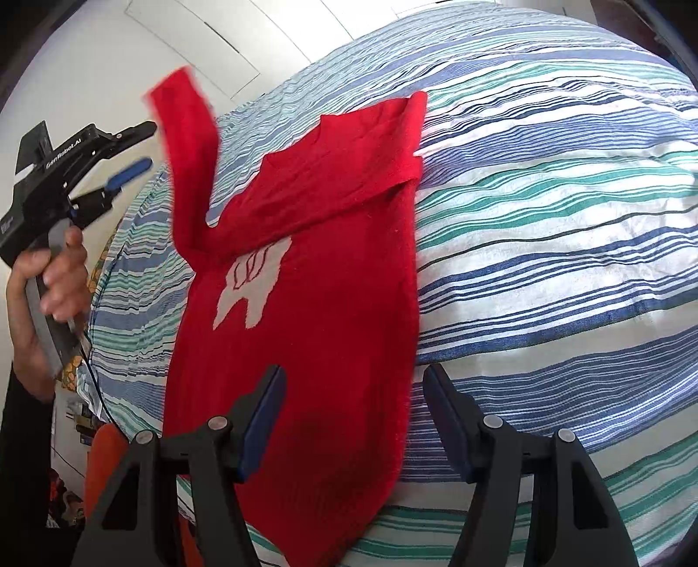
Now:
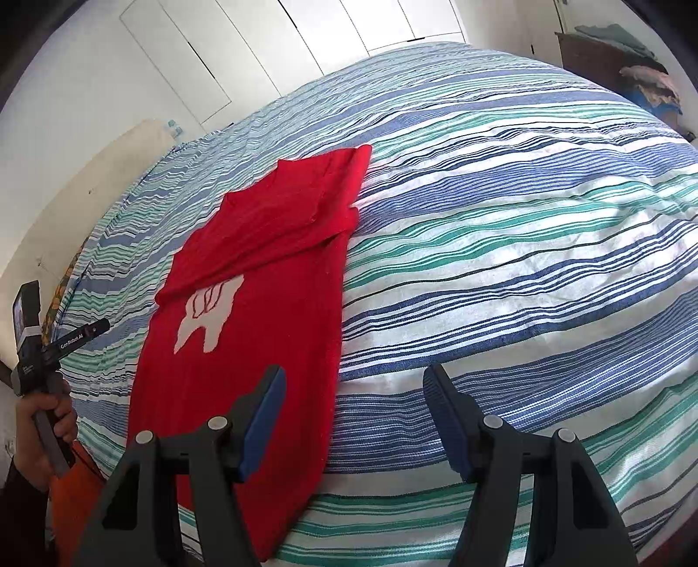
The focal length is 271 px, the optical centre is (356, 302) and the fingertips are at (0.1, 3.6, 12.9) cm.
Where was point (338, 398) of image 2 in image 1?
[416, 387]
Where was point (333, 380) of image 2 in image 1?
[409, 364]
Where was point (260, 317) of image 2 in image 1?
[313, 285]
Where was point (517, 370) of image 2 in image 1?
[625, 356]
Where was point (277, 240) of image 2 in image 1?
[327, 196]
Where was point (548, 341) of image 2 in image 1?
[654, 321]
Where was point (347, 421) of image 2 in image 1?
[427, 417]
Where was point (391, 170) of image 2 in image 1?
[453, 118]
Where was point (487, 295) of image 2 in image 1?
[589, 261]
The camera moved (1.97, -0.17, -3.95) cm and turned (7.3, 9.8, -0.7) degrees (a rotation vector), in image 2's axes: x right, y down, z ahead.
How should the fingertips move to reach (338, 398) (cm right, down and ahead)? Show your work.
In image 1: (416, 387)
Lens distortion: too large to triangulate
Depth by eye ≈ 17.0 cm
Right of the camera ≈ -1.2 cm
Down from the camera ≈ 6.4 cm
Offset = (right, down, depth) − fingertips = (-1.2, 6.4, 17.0) − (0.1, 3.6, 12.9) = (-1.3, 2.8, 4.1) cm
Between the fingers? no
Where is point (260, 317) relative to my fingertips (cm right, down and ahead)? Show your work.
In image 1: (313, 285)
Lens distortion: small
With the camera's turn undone = (313, 285) rotated by (-7.3, -9.8, 0.7) degrees = (264, 319)
Disparity in x = 264 − 260 = 4 px, too small to triangulate
Depth by eye ≈ 24.0 cm
Right of the camera ≈ -8.9 cm
Down from the camera ≈ 1.4 cm
Offset = (right, down, depth) − fingertips = (-8.9, 1.4, 24.0) − (0.1, 3.6, 12.9) = (-9.0, -2.2, 11.1) cm
Between the fingers? no
